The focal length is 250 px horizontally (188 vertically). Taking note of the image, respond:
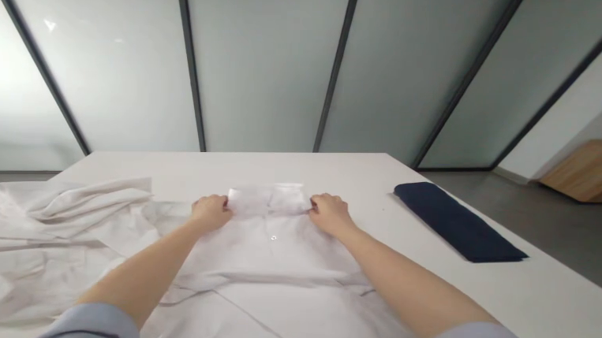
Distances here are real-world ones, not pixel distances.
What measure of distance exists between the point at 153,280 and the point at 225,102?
1.907m

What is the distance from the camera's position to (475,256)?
0.534 meters

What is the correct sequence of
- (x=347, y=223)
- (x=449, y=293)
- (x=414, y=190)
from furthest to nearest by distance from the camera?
(x=414, y=190), (x=347, y=223), (x=449, y=293)

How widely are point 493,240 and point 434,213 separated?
0.425 feet

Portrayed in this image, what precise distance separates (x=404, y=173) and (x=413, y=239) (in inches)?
14.95

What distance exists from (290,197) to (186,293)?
0.298 meters

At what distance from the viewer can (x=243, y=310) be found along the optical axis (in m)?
0.308

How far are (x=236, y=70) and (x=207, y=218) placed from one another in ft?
5.684

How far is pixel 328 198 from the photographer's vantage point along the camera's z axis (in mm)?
523

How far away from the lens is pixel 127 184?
471 mm

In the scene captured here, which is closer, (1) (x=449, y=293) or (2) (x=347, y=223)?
(1) (x=449, y=293)

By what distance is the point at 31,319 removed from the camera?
0.230 meters

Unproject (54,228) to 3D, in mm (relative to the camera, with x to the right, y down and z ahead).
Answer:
(-412, 126, 327)

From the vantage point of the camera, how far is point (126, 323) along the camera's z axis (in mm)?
191

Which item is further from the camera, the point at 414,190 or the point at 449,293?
the point at 414,190

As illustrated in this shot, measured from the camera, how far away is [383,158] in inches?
39.67

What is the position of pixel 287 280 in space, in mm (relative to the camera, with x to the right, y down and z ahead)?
(-20, 240, 370)

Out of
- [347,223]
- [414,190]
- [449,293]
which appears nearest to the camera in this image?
[449,293]

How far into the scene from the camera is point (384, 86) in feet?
6.954

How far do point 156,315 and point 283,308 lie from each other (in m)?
0.187

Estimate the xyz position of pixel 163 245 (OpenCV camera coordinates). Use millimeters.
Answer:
(-190, 139, 297)

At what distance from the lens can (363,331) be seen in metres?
0.315
